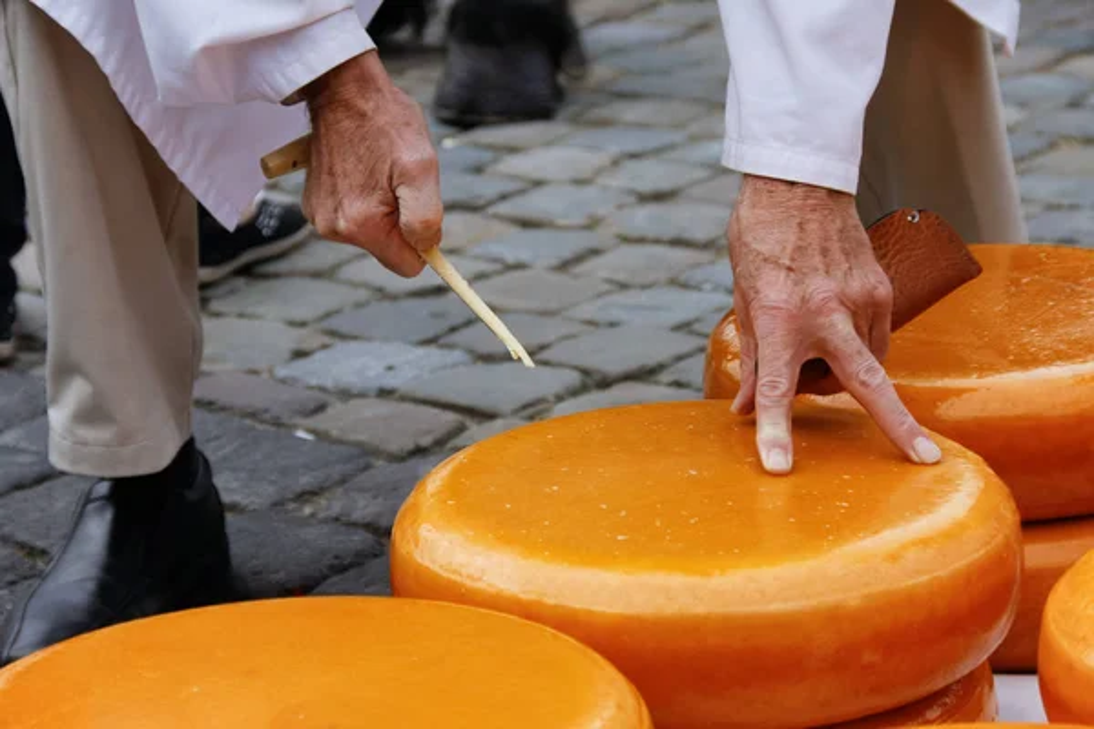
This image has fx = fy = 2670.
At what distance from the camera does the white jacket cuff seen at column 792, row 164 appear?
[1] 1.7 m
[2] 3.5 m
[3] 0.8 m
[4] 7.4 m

[1]

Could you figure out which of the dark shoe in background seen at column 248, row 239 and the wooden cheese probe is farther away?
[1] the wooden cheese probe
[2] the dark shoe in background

[2]

